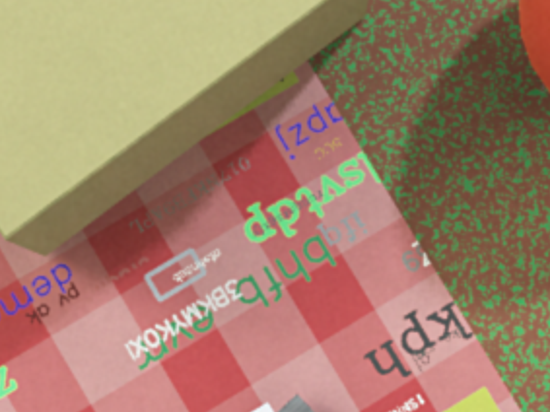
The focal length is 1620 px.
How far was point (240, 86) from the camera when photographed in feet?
1.59

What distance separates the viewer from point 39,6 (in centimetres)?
45.9

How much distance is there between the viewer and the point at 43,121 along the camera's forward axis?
0.46m

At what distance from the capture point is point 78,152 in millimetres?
455

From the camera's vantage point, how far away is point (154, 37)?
18.01 inches

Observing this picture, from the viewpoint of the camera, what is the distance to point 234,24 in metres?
0.46

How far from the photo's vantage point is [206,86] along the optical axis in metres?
0.46
